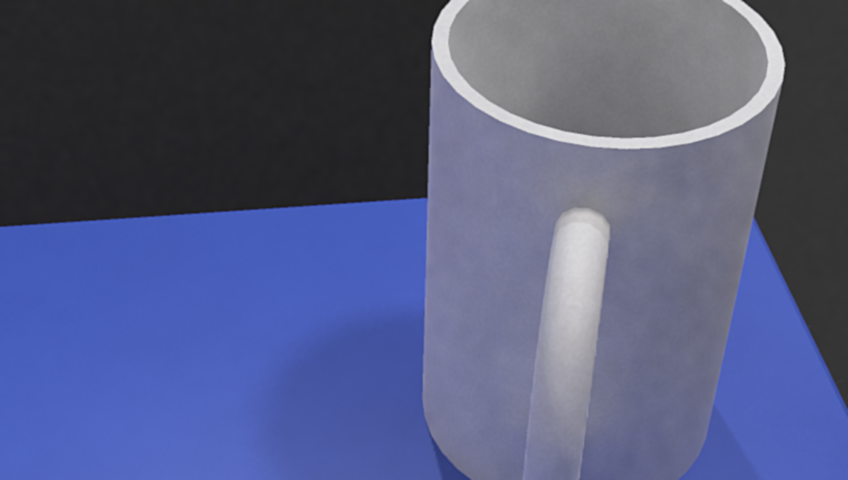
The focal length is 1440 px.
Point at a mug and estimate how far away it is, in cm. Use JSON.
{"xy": [586, 210], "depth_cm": 25.6}
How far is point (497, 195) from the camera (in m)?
0.264
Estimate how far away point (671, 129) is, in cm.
31.4
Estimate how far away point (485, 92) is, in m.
0.306
